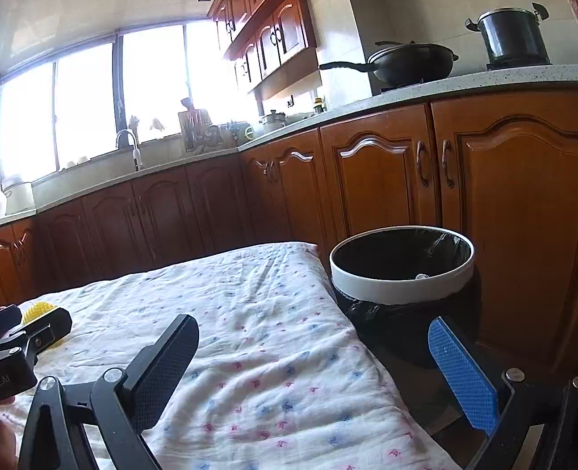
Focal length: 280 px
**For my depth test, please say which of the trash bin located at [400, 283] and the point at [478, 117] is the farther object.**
The point at [478, 117].

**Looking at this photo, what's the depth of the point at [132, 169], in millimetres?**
1837 mm.

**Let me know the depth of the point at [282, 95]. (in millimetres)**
2095 mm.

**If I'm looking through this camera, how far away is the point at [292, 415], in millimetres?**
167 mm.

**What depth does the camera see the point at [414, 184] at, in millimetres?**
640 mm.

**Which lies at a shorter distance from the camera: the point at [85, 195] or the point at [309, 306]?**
The point at [309, 306].

